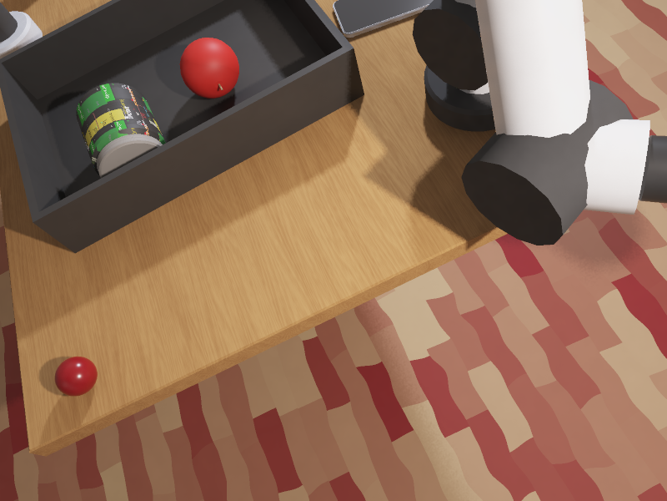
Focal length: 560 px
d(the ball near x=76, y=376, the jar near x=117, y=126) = 27 centimetres.
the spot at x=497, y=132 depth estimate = 45 centimetres.
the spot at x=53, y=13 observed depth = 90 centimetres.
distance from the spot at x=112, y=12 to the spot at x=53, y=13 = 22 centimetres.
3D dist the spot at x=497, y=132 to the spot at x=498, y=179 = 4 centimetres.
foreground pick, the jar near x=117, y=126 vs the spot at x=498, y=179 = The spot at x=498, y=179.
